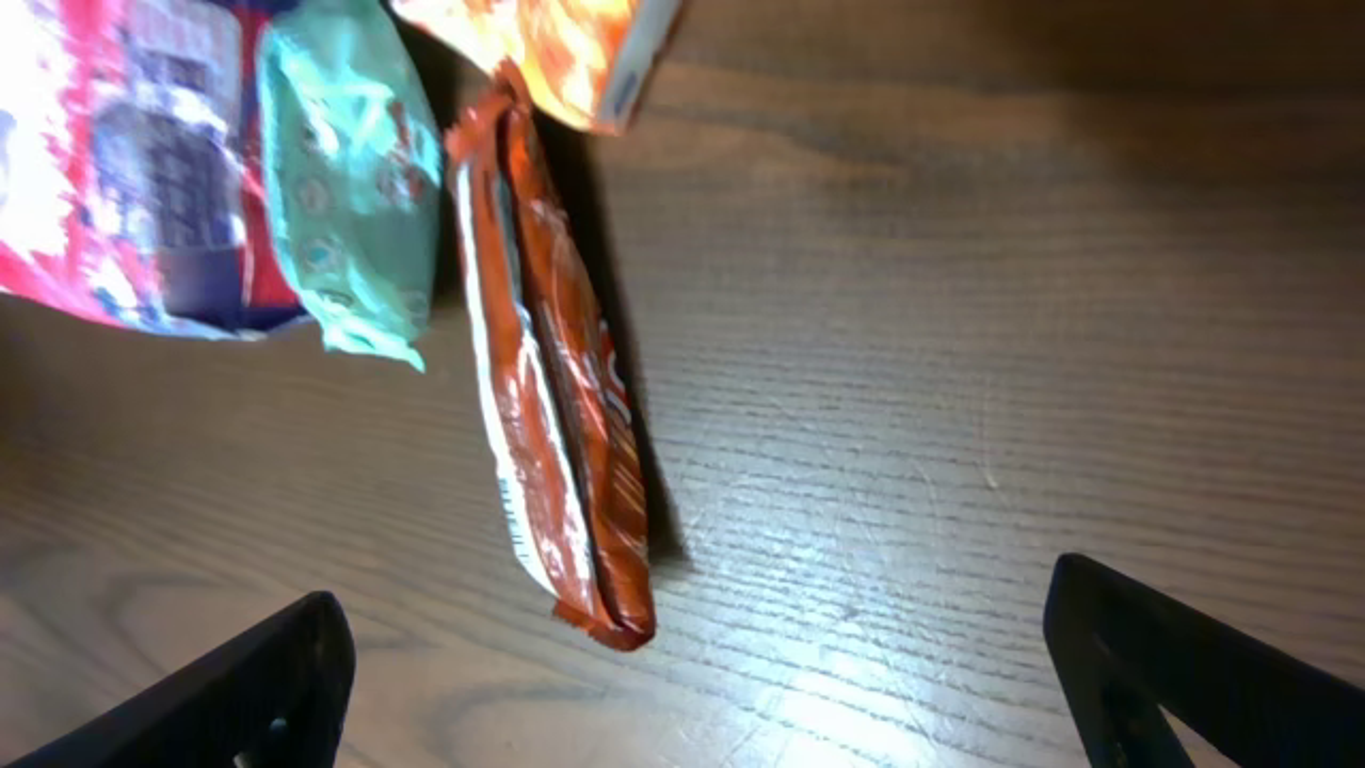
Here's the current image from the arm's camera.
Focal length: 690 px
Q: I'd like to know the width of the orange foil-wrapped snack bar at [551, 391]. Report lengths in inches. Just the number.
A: 1.6
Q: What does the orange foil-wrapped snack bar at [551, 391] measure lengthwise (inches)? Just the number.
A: 6.5
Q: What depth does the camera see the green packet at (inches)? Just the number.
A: 7.8
